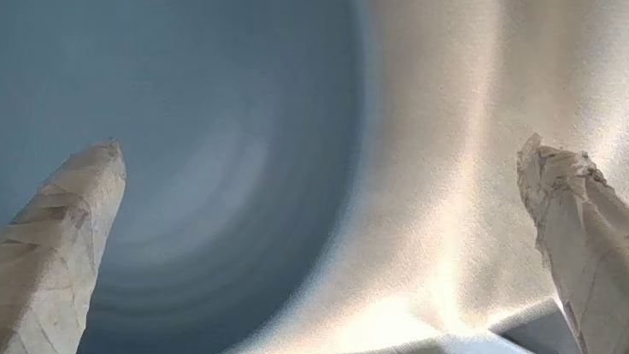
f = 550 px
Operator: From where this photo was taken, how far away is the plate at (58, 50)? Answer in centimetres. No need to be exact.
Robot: 17 centimetres from the camera.
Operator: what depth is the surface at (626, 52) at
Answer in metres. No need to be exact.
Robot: 0.12 metres or so.
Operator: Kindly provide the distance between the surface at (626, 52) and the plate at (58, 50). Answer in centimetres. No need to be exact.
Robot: 16 centimetres or so.
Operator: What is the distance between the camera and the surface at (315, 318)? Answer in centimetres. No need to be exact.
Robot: It's roughly 18 centimetres from the lens.
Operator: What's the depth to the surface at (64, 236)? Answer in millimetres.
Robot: About 93 millimetres from the camera.
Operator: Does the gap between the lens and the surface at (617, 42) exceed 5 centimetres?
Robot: Yes.
